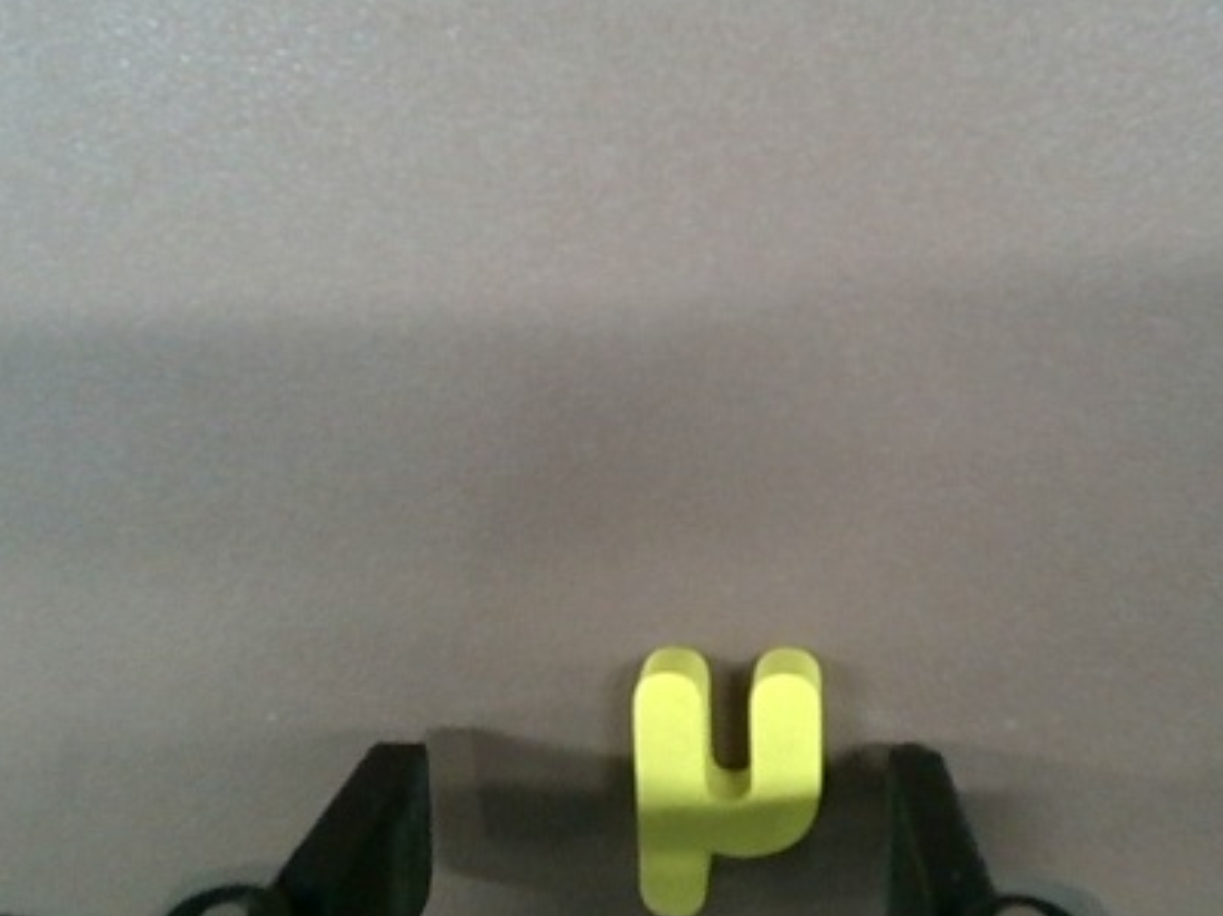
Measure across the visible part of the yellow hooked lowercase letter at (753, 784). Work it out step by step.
Physical size ~ 2.3 cm
Edges: (636, 784), (822, 784)
Size in the image = 822 - 636 = 186 px
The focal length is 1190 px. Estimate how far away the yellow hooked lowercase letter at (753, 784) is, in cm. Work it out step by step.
Distance = focal length * physical size / size in the image = 1190 * 2.3 / 186 = 14.7 cm
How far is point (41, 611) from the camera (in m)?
0.157
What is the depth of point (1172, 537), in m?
0.144
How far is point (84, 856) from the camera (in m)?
0.163
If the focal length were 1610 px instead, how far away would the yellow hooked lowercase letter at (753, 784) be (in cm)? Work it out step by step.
Distance = focal length * physical size / size in the image = 1610 * 2.3 / 186 = 19.9 cm
